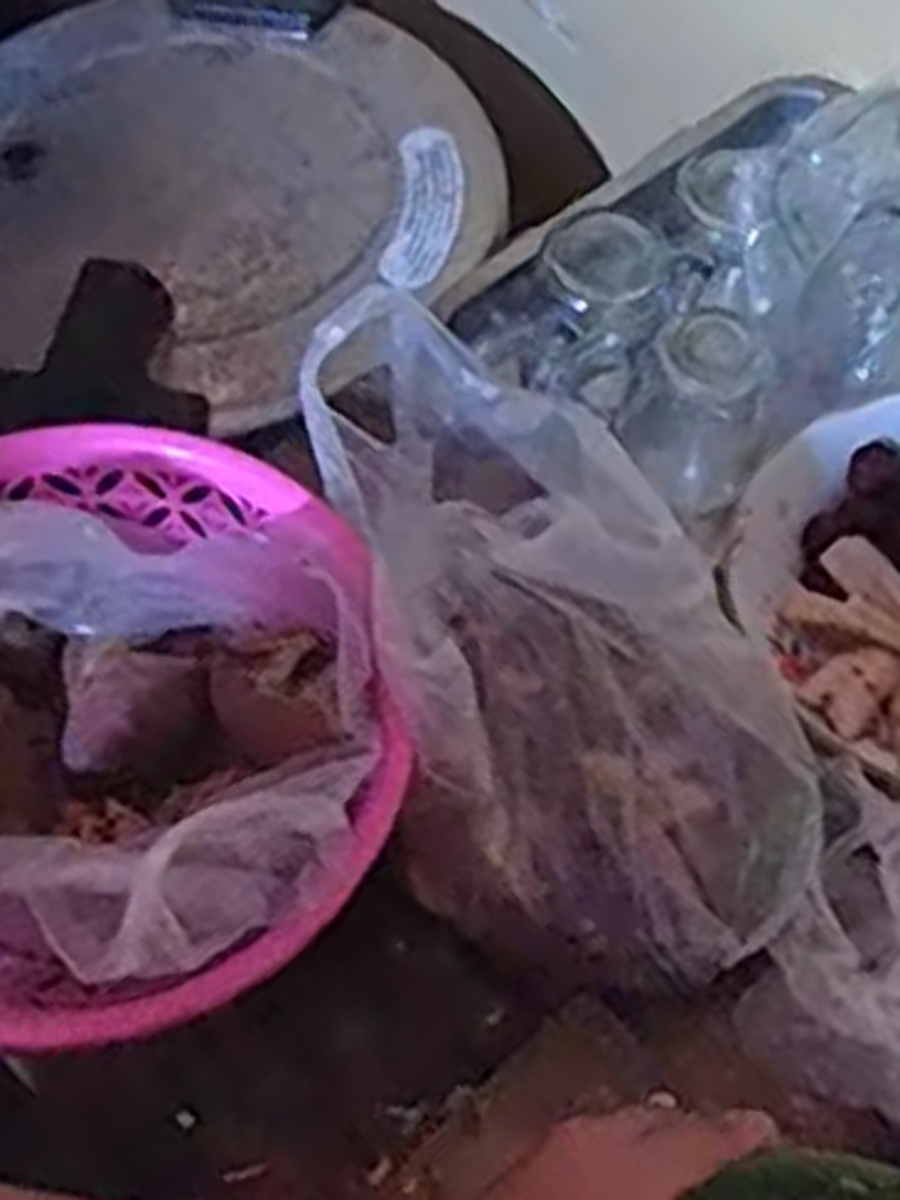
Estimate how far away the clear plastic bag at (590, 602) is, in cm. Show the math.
Edges: (409, 297), (563, 983)
True size ~ 29.2 cm
Size in the image = sqrt((563 - 409)**2 + (983 - 297)**2) = 703 px
Focal length ~ 1540 px
Distance = focal length * true size / size in the image = 1540 * 29.2 / 703 = 64.0 cm
